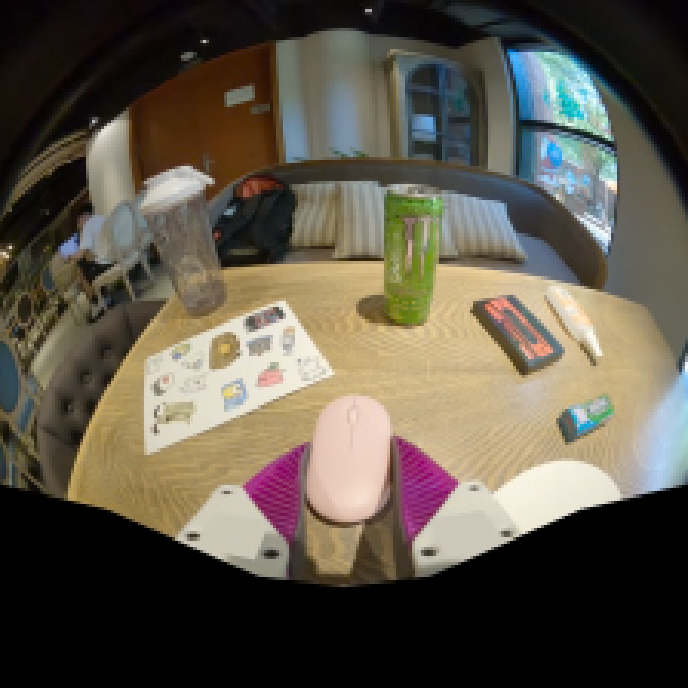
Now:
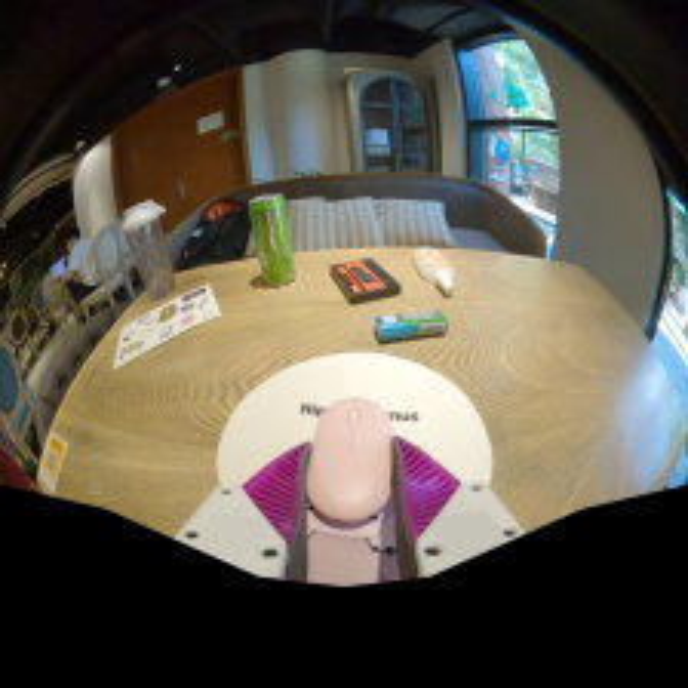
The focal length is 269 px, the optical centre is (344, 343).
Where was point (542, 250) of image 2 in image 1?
[603, 271]
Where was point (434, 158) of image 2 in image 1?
[480, 150]
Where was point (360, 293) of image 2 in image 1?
[534, 359]
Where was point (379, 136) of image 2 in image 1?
[425, 122]
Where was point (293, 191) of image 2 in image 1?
[341, 173]
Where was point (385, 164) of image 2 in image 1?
[430, 151]
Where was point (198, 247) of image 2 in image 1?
[232, 228]
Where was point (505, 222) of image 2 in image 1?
[566, 235]
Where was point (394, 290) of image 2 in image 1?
[558, 355]
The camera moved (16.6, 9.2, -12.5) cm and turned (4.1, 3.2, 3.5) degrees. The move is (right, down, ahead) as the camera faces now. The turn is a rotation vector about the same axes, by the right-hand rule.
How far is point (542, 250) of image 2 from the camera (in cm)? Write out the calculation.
In image 1: (603, 271)
Lens distortion: too large to triangulate
Depth ≈ 82.4 cm
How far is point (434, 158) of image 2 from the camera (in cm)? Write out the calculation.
In image 1: (480, 150)
Lens distortion: too large to triangulate
Depth ≈ 204.0 cm
